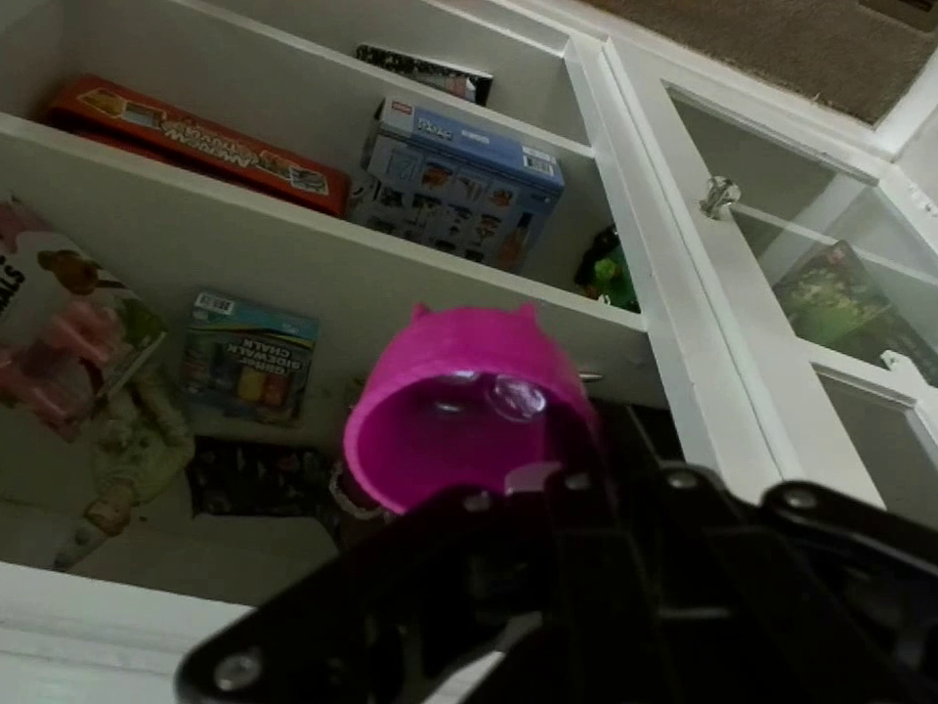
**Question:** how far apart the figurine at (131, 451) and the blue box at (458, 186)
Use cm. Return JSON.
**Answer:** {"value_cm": 39.2}

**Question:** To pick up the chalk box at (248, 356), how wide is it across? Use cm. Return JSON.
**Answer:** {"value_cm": 9.4}

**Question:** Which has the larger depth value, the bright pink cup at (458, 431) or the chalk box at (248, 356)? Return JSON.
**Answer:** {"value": "chalk box"}

